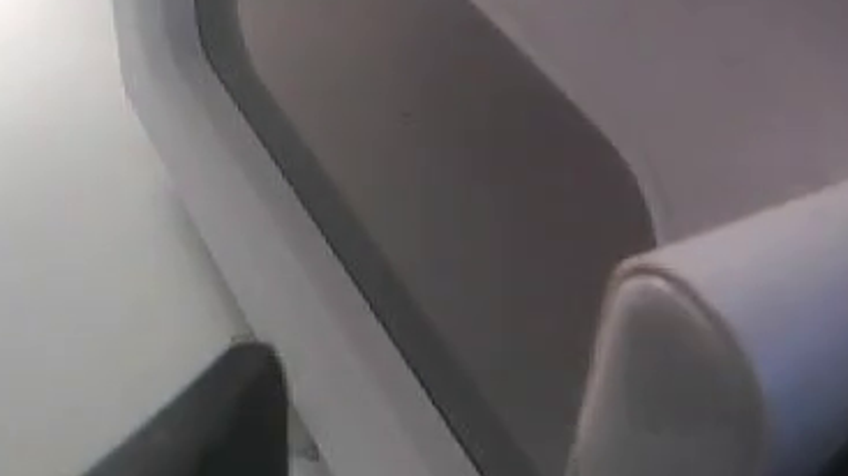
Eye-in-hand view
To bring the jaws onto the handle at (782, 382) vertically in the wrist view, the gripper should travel 2.6 centimeters up.
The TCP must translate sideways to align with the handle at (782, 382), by 1.9 centimeters right.
